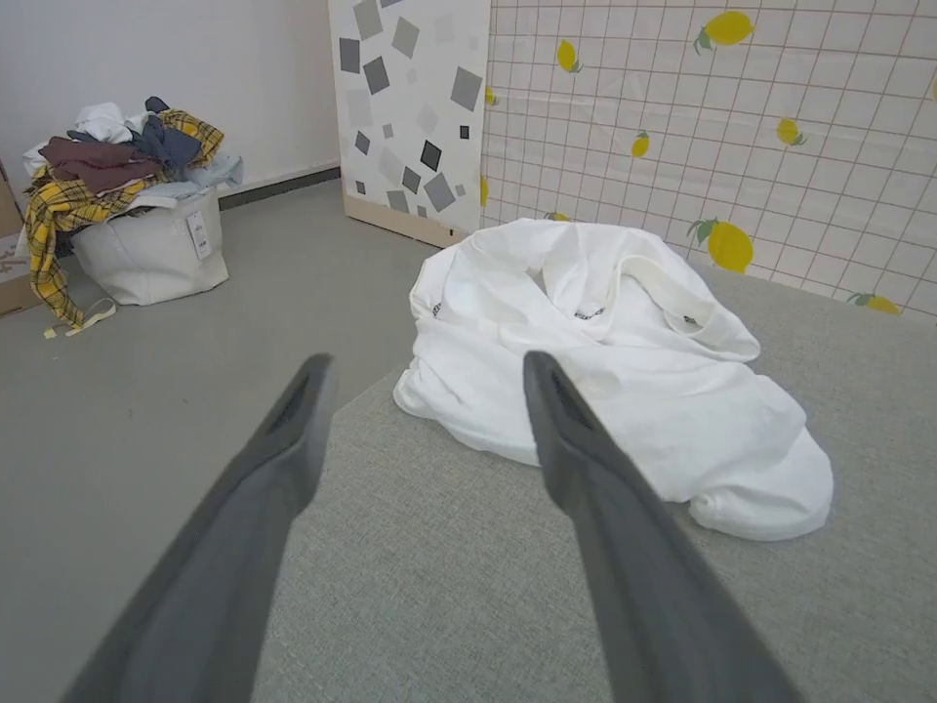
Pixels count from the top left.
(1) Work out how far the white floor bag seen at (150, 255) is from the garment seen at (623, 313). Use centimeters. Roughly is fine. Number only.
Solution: 111
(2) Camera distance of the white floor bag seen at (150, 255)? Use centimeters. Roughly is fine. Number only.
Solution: 114
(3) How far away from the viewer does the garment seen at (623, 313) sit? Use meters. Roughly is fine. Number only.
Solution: 0.35
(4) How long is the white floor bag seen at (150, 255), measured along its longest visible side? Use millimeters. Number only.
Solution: 328
